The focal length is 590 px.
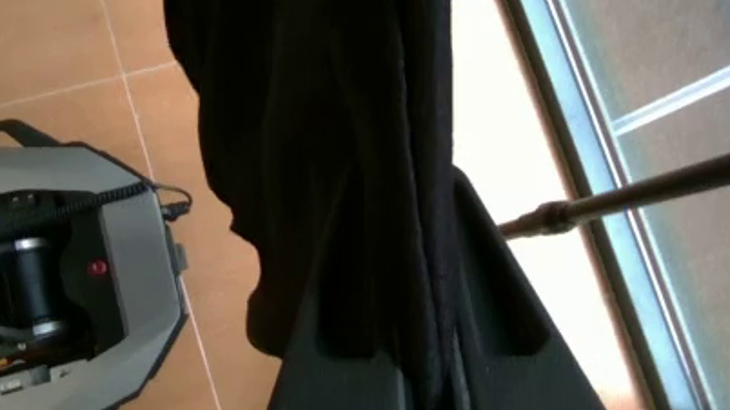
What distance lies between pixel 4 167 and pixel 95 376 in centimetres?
39.5

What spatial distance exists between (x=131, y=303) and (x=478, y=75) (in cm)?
93.7

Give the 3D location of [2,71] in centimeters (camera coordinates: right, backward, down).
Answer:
(-77.8, -124.1, -28.7)

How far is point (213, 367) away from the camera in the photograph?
4.093 feet

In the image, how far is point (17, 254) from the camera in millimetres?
1013

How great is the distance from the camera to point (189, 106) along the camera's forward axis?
4.295 ft

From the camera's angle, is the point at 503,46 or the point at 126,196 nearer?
the point at 126,196

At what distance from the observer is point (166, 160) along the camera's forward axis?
1.280 m

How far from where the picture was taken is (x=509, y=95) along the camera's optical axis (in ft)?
4.726

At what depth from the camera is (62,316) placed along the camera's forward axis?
1.042 m

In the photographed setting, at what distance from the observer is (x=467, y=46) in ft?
4.750

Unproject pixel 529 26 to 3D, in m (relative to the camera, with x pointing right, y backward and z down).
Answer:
(0.406, -1.442, -0.441)

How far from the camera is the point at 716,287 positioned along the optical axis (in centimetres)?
136.5

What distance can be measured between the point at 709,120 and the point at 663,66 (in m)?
0.156

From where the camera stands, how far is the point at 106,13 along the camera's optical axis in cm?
129.5

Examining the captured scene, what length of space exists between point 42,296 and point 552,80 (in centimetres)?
120.5

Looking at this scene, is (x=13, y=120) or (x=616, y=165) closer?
(x=13, y=120)

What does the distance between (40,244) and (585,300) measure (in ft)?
3.893

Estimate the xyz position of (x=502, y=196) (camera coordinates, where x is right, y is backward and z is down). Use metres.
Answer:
(0.329, -1.408, -0.019)

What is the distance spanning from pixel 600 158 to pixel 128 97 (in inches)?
44.06

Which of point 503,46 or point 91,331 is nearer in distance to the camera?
point 91,331
